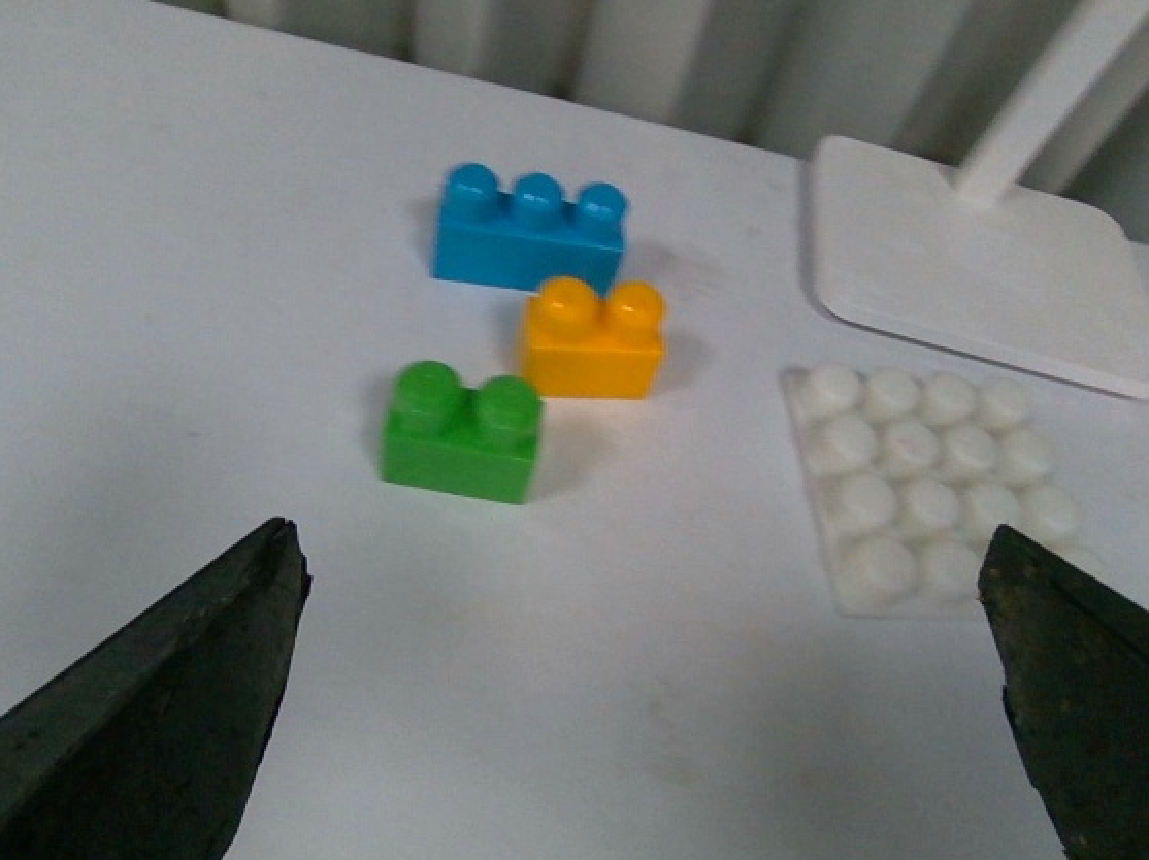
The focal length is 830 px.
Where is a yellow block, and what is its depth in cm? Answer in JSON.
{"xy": [588, 347], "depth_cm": 37.4}
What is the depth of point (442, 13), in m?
0.575
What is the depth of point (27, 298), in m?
0.388
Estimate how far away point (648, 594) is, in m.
0.349
